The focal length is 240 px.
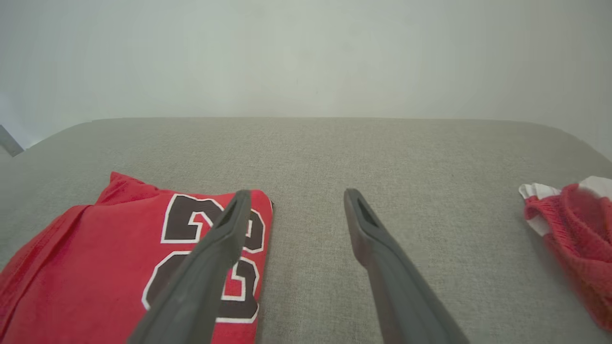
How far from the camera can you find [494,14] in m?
0.410

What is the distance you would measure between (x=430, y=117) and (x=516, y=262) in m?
0.428

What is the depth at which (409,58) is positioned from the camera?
0.481 meters

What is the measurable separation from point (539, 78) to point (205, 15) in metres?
0.709

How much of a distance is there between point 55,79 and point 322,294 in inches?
39.87

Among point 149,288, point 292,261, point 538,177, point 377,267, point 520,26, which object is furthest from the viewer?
point 520,26

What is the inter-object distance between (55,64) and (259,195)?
88.7 cm

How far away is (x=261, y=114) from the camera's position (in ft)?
2.047

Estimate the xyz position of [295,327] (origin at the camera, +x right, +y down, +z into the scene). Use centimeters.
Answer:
(-0.6, 11.1, 16.5)

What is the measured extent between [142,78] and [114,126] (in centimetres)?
23.3

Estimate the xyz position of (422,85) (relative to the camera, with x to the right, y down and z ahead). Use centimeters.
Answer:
(25.8, -18.6, 50.7)

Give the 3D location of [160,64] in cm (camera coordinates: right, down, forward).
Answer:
(-36.8, -27.4, 59.4)

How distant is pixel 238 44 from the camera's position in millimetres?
528

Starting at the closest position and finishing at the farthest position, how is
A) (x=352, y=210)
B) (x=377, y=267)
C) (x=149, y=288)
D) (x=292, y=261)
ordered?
1. (x=377, y=267)
2. (x=352, y=210)
3. (x=149, y=288)
4. (x=292, y=261)

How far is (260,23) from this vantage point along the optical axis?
49.4 cm

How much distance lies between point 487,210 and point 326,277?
17.2 centimetres

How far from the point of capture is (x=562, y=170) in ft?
0.891

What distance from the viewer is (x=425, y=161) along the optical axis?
292mm

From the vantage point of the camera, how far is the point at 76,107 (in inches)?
29.16

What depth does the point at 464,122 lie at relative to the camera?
396 millimetres

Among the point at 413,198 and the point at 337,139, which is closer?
the point at 413,198

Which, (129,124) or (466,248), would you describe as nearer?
(466,248)
